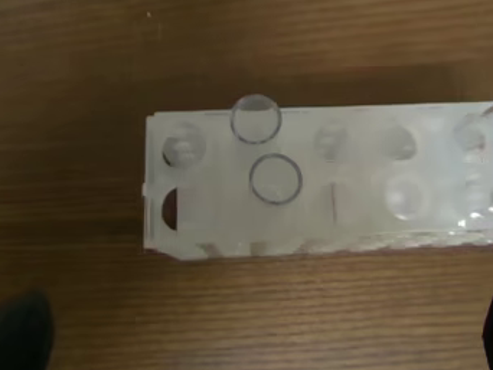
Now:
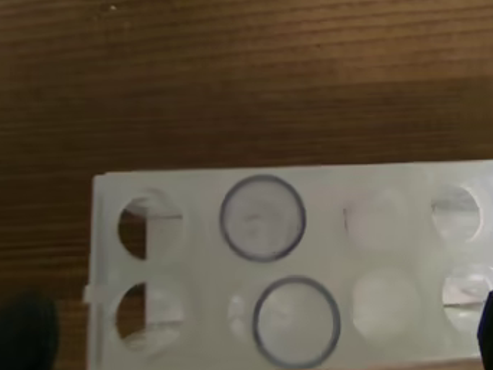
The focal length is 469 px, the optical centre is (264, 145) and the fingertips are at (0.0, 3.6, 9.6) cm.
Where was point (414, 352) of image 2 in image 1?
[366, 231]
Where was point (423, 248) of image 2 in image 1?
[372, 166]
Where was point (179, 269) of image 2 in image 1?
[204, 174]
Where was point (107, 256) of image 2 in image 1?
[156, 168]
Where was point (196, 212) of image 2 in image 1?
[215, 139]
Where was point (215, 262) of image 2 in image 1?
[229, 160]
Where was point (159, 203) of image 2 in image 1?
[188, 141]
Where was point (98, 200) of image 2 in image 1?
[149, 134]
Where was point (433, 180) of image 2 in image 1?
[381, 121]
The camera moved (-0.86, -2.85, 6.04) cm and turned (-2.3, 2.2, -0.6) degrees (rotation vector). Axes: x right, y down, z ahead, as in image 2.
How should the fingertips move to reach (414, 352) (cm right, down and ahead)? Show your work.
Same point in image 1: (366, 231)
Lens distortion: small
Without the rotation = (366, 231) rotated by (2.3, -2.2, 0.6) degrees = (346, 212)
Disparity in y = 212 - 352 = -140 px
Pixels from centre = 212 - 145 = 67 px
Depth = (focal length * move down - pixels from centre * move ahead) / disparity = (469 * (-2.85) - 67 * 6.04) / (-140) = (-1336.65 - 404.68) / (-140) = -1741.33 / (-140) = 12.4 cm
Right of the camera = (x - centre x) * depth / focal length = (414 - 264) * 12.4 / 469 = 4.0 cm
Down from the camera = (y - centre y) * depth / focal length = (352 - 145) * 12.4 / 469 = 5.5 cm
Offset = (right, down, depth) - fingertips = (4.0, 5.5, 12.4) - (0.0, 3.6, 9.6) = (4.0, 1.9, 2.8) cm
Is that point where the fingertips would close? no
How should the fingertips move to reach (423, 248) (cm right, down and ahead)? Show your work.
Same point in image 1: (372, 166)
Lens distortion: small
Without the rotation = (372, 166) rotated by (2.3, -2.2, 0.6) degrees = (353, 148)
Disparity in y = 148 - 248 = -100 px
Pixels from centre = 148 - 145 = 3 px
Depth = (focal length * move down - pixels from centre * move ahead) / disparity = (469 * (-2.85) - 3 * 6.04) / (-100) = (-1336.65 - 18.12) / (-100) = -1354.77 / (-100) = 13.5 cm
Right of the camera = (x - centre x) * depth / focal length = (423 - 264) * 13.5 / 469 = 4.6 cm
Down from the camera = (y - centre y) * depth / focal length = (248 - 145) * 13.5 / 469 = 3.0 cm
Offset = (right, down, depth) - fingertips = (4.6, 3.0, 13.5) - (0.0, 3.6, 9.6) = (4.6, -0.6, 3.9) cm
Is that point where the fingertips would close? no
